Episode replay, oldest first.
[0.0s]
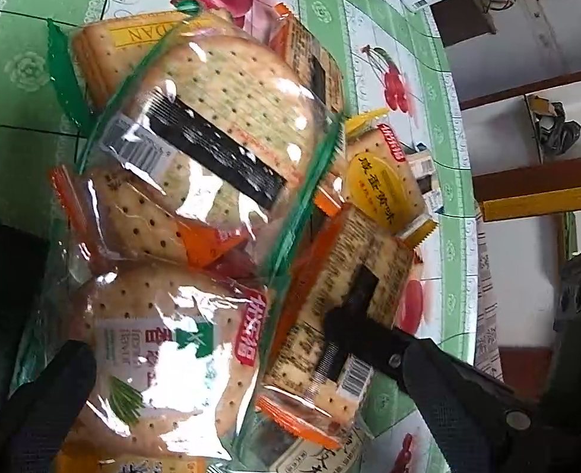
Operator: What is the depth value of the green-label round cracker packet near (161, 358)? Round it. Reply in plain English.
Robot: The green-label round cracker packet near (161, 358) is at a depth of 10cm.
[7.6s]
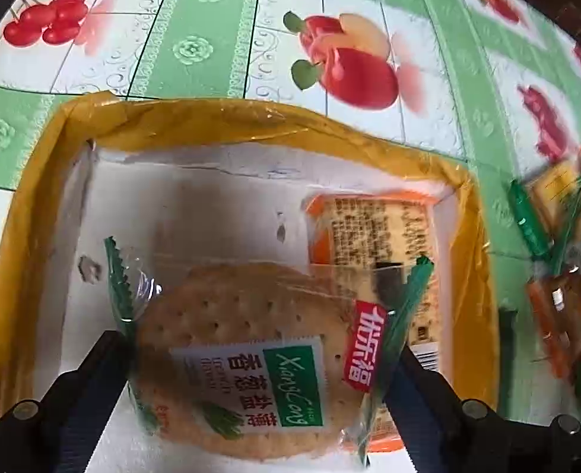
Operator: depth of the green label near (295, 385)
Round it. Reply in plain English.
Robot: The camera depth at the green label near (295, 385) is 9cm.
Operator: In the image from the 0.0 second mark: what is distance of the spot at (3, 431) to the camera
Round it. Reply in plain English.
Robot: The depth of the spot at (3, 431) is 5cm.
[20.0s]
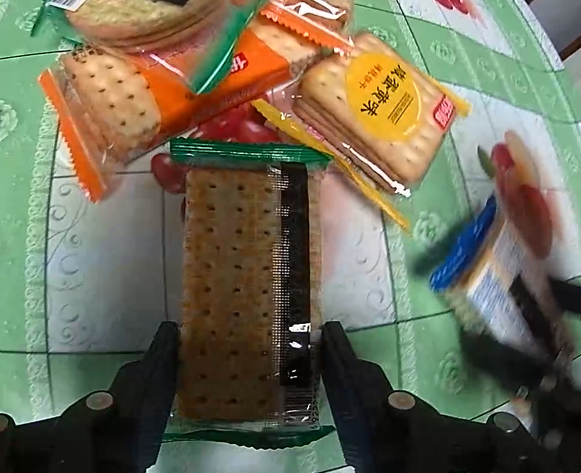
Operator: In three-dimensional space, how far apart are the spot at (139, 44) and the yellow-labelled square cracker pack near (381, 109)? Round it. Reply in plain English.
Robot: Straight-line distance, the spot at (139, 44) to the yellow-labelled square cracker pack near (381, 109): 10cm.
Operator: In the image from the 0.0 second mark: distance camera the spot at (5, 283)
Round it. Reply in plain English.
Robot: The spot at (5, 283) appears at a camera distance of 10cm.
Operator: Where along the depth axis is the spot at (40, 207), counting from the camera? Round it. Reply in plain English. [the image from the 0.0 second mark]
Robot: As far as I can tell, the spot at (40, 207) is 12cm from the camera.
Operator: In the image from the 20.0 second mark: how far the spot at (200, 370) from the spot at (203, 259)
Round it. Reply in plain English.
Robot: Taking depth into account, the spot at (200, 370) and the spot at (203, 259) are 3cm apart.
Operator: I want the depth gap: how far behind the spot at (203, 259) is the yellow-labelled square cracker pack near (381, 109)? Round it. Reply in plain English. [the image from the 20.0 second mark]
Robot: Measured from the camera, the yellow-labelled square cracker pack near (381, 109) sits behind the spot at (203, 259) by 3cm.
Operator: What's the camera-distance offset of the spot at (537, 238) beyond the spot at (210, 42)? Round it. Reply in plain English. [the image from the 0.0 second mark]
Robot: Measured from the camera, the spot at (537, 238) sits behind the spot at (210, 42) by 97cm.
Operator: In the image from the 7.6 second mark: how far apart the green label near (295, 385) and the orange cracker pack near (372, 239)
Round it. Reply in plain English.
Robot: The distance of the green label near (295, 385) from the orange cracker pack near (372, 239) is about 8cm.
